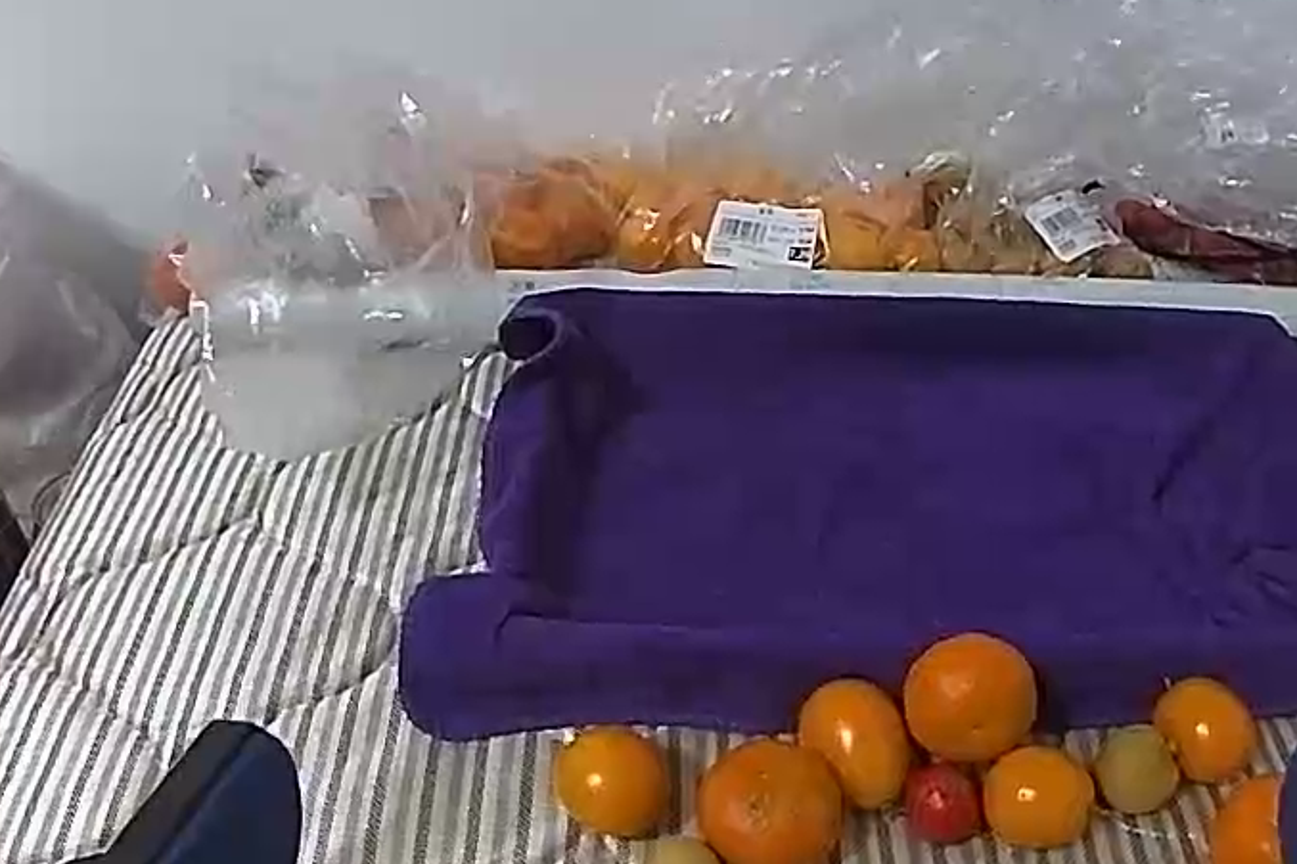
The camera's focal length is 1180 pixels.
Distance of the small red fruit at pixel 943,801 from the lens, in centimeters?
33.6 centimeters
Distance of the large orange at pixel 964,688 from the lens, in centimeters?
33.7 centimeters
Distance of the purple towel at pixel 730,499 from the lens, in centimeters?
46.4 centimeters
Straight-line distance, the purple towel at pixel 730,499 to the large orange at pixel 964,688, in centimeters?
15.4 centimeters
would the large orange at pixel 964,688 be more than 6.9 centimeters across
nope
